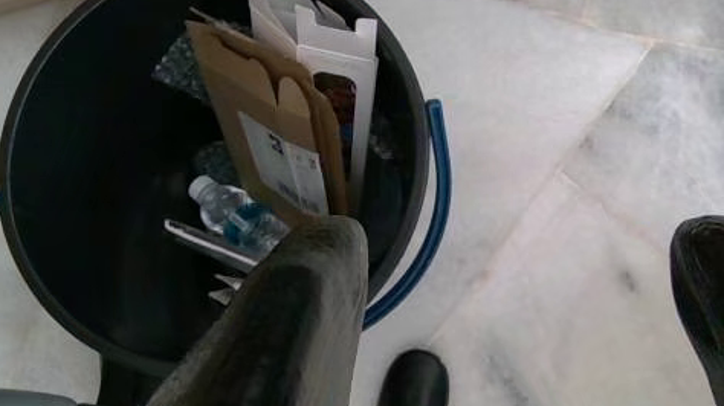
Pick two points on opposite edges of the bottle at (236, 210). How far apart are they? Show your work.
Actual span ≈ 4.4 cm
Opposite edges: (221, 233), (247, 195)
Apparent span = √((247 − 221)² + (233 − 195)²) = 46 px
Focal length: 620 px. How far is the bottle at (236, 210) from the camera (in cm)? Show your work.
Depth = focal length × actual span ÷ apparent span = 620 × 4.4 ÷ 46 = 59.3 cm
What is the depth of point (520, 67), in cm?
70.2
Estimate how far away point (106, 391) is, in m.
0.617
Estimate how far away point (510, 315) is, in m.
0.649
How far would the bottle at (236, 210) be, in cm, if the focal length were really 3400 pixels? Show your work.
Depth = focal length × actual span ÷ apparent span = 3400 × 4.4 ÷ 46 = 325.2 cm
